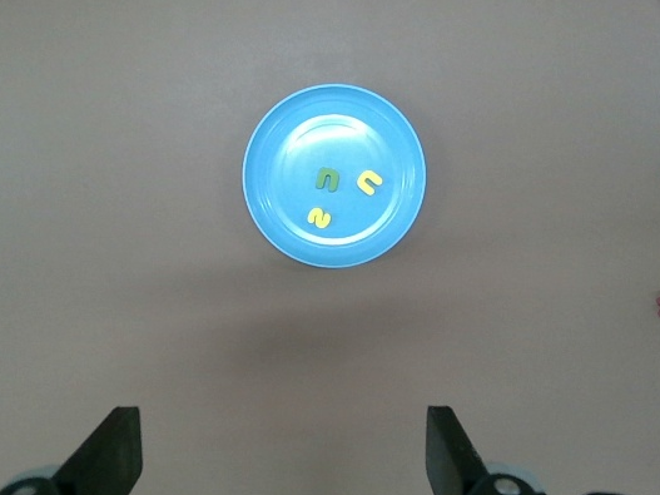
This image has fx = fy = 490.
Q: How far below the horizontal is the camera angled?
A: 79°.
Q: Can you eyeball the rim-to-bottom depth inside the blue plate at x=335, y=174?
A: 1.8 centimetres.
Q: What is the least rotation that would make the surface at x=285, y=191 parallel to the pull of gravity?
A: 84°.
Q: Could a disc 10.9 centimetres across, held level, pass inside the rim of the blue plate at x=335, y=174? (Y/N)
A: Y.
